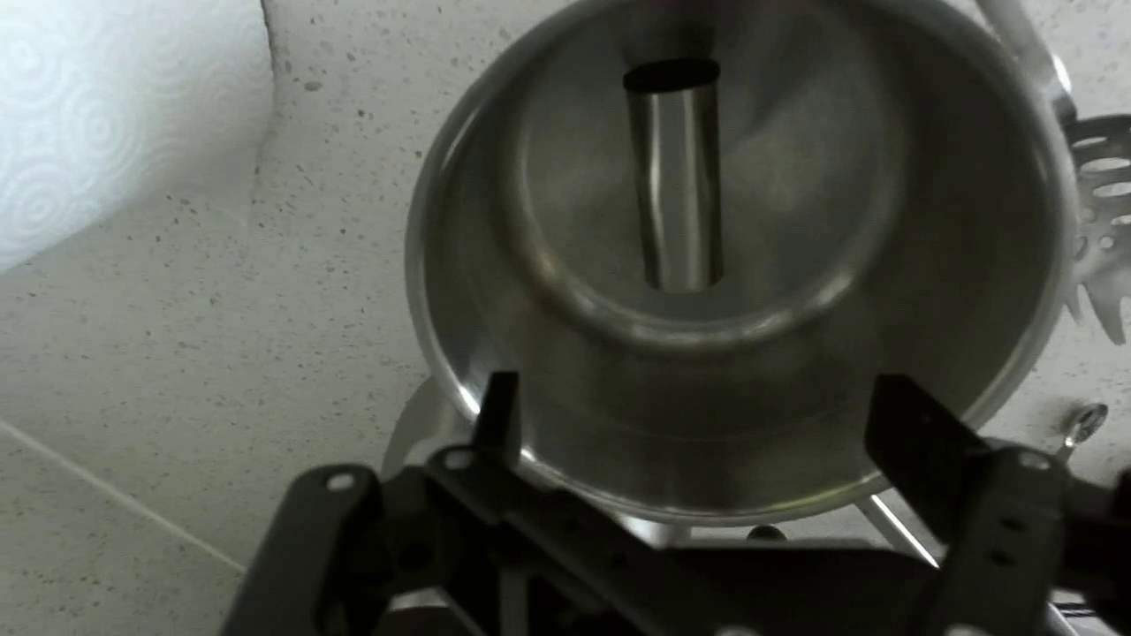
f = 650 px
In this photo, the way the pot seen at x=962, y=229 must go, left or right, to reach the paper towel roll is left.
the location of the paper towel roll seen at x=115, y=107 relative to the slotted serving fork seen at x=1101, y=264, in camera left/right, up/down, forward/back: 0.33 m left, 0.04 m up and 0.06 m back
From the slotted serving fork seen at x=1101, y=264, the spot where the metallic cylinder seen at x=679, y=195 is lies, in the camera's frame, 0.16 m left, 0.02 m up and 0.01 m back.
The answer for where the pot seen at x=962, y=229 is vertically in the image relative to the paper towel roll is down.
